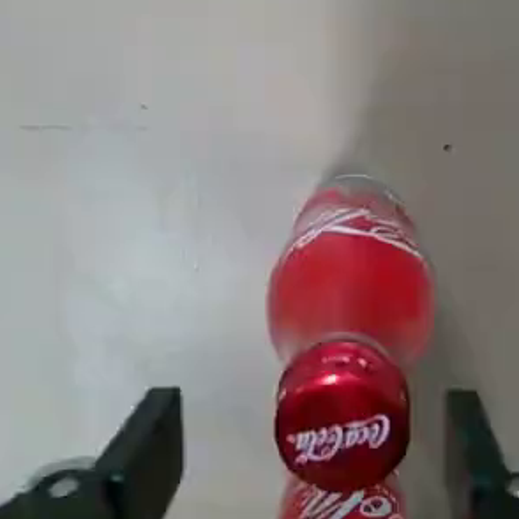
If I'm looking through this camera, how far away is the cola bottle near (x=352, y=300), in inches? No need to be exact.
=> 7 inches
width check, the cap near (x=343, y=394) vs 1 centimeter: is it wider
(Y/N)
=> Y
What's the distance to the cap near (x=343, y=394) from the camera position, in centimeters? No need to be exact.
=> 13 centimeters
